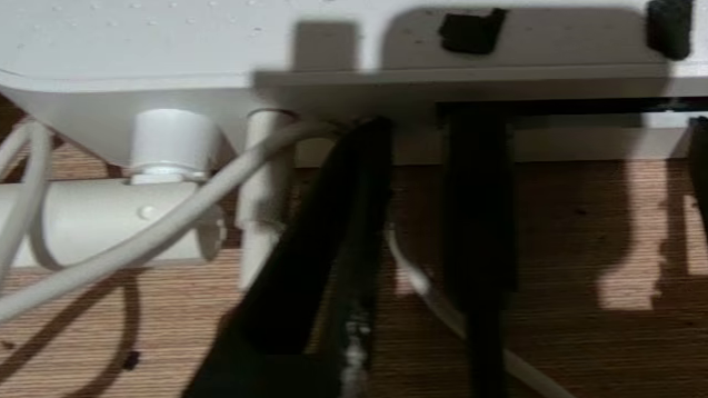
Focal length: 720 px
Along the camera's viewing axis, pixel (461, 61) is 4 inches out.
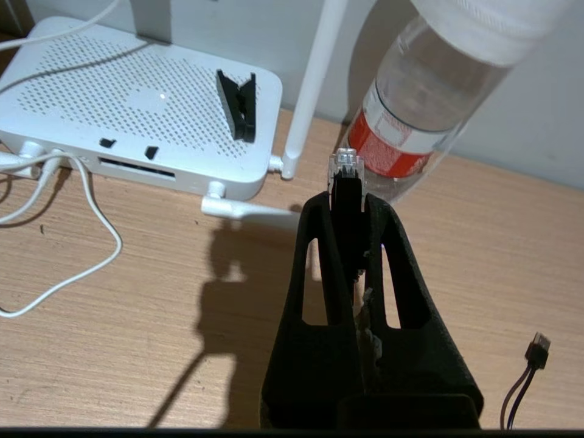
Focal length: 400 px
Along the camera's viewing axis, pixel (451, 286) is 13 inches out.
